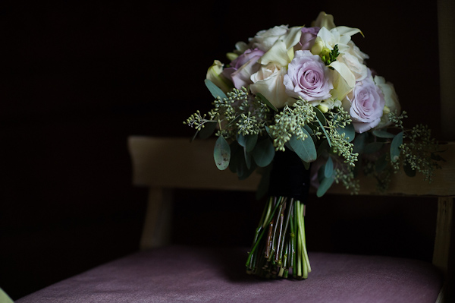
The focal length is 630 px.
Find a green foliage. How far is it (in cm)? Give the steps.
Position in the image: (311, 140)
Edges: (186, 121), (440, 160)
Span in the image = sqrt((440 - 186)^2 + (160 - 121)^2) = 257 px
Physical span: about 31.4 cm
Depth = focal length * physical span / span in the image = 630 * 31.4 / 257 = 77.0 cm
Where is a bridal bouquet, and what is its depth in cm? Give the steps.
Position in the image: (305, 128)
Edges: (293, 276), (323, 12)
Span in the image = sqrt((323 - 293)^2 + (276 - 12)^2) = 266 px
Physical span: about 32.3 cm
Depth = focal length * physical span / span in the image = 630 * 32.3 / 266 = 76.5 cm
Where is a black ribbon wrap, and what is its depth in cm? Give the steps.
Position in the image: (289, 177)
Edges: (280, 151), (300, 201)
Span in the image = sqrt((300 - 280)^2 + (201 - 151)^2) = 54 px
Physical span: about 6.8 cm
Depth = focal length * physical span / span in the image = 630 * 6.8 / 54 = 79.3 cm
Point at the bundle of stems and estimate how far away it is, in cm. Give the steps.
Position in the image: (280, 241)
Edges: (274, 278), (285, 197)
Span in the image = sqrt((285 - 274)^2 + (278 - 197)^2) = 82 px
Physical span: about 10.2 cm
Depth = focal length * physical span / span in the image = 630 * 10.2 / 82 = 78.4 cm
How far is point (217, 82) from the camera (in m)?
0.797
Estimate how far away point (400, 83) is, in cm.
93.4
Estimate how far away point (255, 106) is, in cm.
75.5
